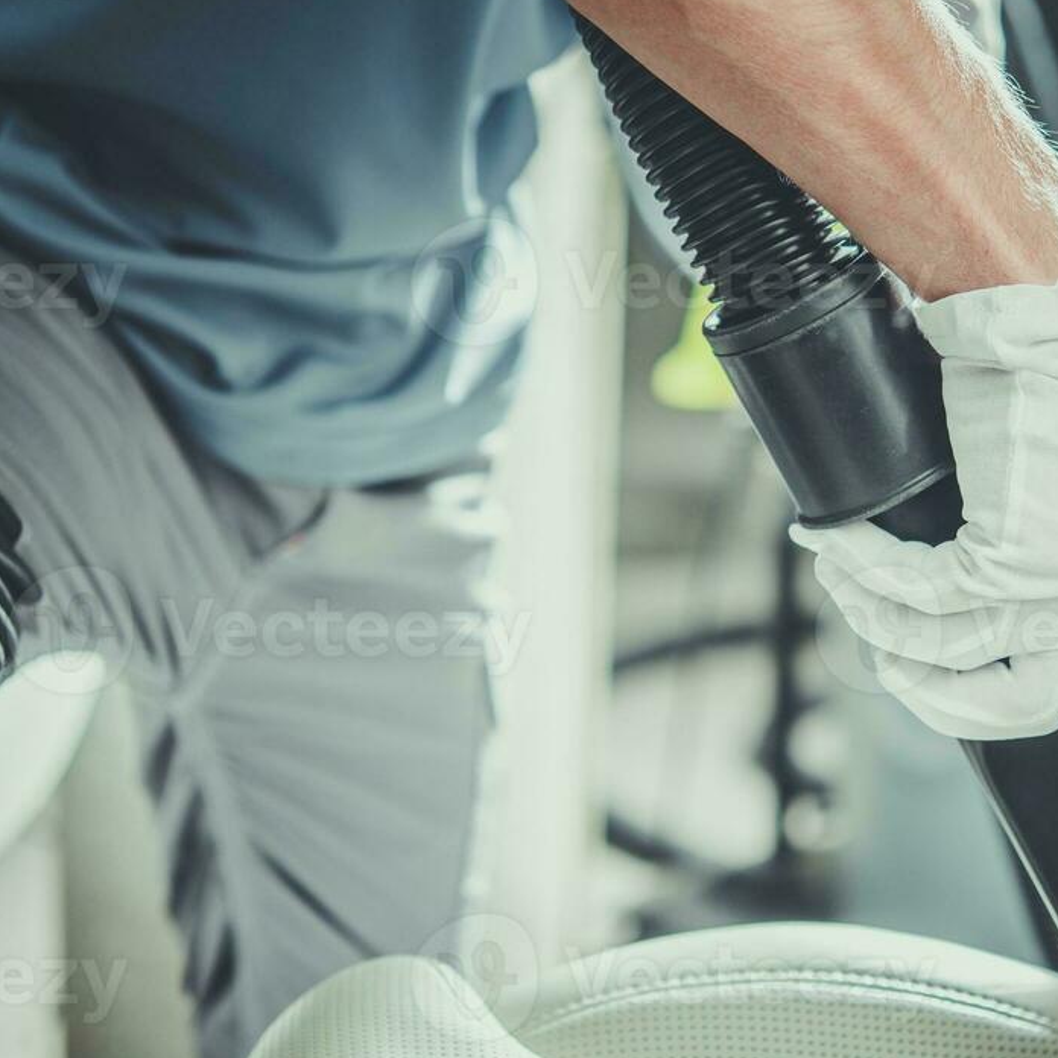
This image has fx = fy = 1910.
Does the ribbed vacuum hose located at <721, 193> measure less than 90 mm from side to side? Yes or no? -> yes
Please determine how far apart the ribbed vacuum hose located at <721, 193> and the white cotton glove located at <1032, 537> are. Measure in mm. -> 167 mm
